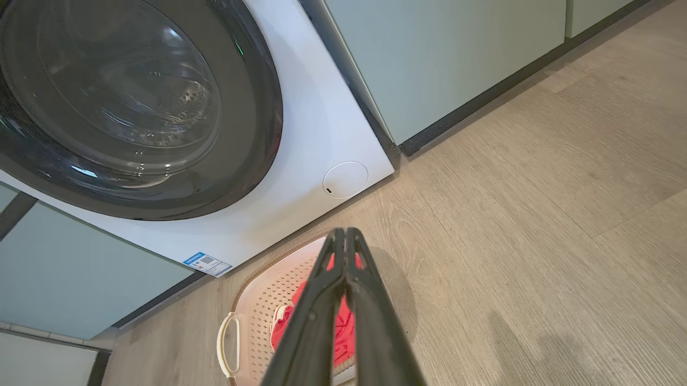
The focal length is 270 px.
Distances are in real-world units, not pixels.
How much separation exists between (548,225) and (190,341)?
906mm

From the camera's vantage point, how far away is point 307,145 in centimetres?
53.7

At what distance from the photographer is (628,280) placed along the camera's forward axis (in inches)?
13.62

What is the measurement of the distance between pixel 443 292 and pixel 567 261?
7.73 inches

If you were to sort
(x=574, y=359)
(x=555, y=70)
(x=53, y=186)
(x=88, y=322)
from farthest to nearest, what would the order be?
(x=88, y=322)
(x=555, y=70)
(x=53, y=186)
(x=574, y=359)

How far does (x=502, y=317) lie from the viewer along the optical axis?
400 millimetres

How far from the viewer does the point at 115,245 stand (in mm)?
610

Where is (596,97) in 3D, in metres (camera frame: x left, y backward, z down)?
(-0.529, -0.524, -0.195)

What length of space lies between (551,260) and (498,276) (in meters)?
0.082

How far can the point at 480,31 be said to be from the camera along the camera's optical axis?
0.489 metres

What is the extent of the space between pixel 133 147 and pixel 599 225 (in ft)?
2.669

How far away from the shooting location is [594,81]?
546 millimetres

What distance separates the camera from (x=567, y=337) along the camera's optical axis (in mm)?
348

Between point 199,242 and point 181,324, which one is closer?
point 199,242

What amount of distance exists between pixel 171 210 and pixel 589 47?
1014mm

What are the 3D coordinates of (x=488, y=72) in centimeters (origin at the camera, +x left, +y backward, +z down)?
(-31.0, -54.9, -25.2)

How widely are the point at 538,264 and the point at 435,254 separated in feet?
0.546

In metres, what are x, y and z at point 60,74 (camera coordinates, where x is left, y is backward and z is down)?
(0.431, -0.381, -0.179)

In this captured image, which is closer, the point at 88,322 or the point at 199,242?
the point at 199,242

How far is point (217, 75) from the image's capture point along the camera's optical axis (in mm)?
401

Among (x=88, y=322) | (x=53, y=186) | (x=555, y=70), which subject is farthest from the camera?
(x=88, y=322)

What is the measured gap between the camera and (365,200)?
26.96 inches

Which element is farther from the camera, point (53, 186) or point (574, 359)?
point (53, 186)
